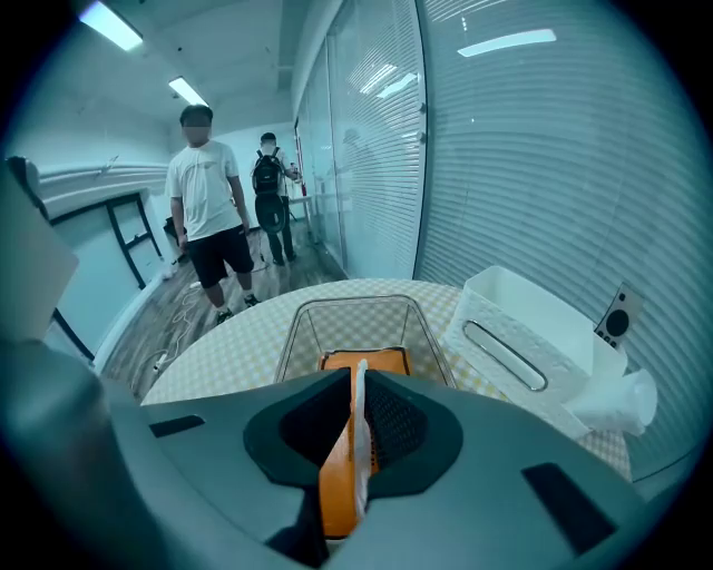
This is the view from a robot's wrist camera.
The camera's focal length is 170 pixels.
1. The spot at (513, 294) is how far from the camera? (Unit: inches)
9 inches.
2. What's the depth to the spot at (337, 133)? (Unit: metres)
1.05 metres.
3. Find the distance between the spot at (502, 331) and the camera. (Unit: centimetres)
16 centimetres.
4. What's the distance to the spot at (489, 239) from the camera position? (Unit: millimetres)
391 millimetres.
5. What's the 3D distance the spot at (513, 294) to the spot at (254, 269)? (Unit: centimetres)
263 centimetres.
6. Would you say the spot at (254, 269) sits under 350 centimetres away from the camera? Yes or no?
Yes.
